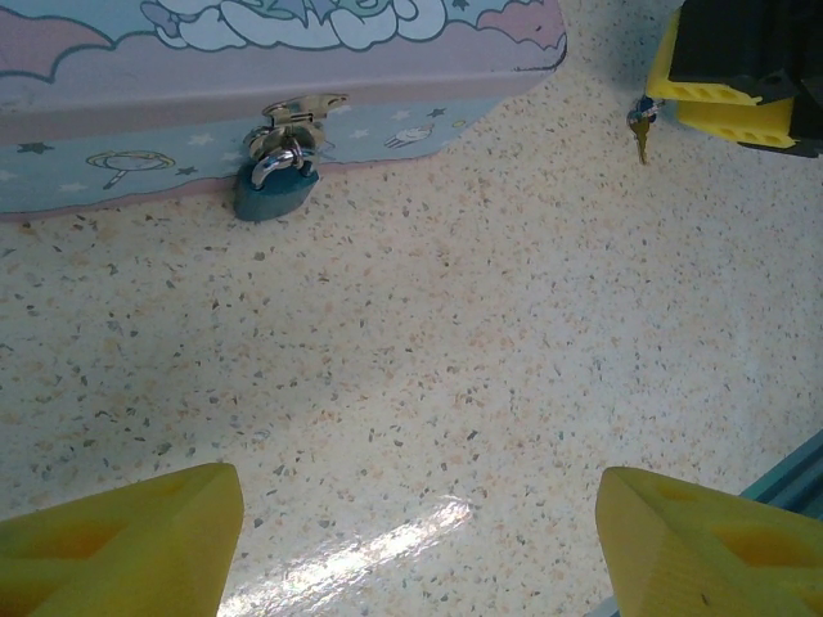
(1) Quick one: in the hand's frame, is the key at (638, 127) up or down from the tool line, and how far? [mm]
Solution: Move the gripper 36 mm up.
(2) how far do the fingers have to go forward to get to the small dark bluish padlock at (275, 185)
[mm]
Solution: 89 mm forward.
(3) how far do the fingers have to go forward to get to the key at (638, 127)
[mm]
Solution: 230 mm forward.
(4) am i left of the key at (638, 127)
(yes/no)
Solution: yes
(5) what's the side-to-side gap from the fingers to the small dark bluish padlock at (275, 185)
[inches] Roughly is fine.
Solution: I'd say 2 in left.
